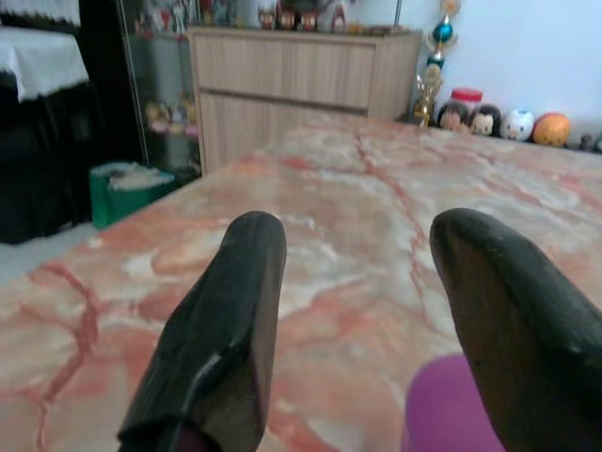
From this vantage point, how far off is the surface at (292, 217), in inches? around 18.5 in
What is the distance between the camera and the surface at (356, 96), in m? around 1.018 m
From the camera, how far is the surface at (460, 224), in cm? around 9.1 cm
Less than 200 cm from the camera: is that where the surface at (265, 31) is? yes
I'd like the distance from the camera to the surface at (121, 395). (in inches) around 9.7 in
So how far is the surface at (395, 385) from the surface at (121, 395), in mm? around 183 mm
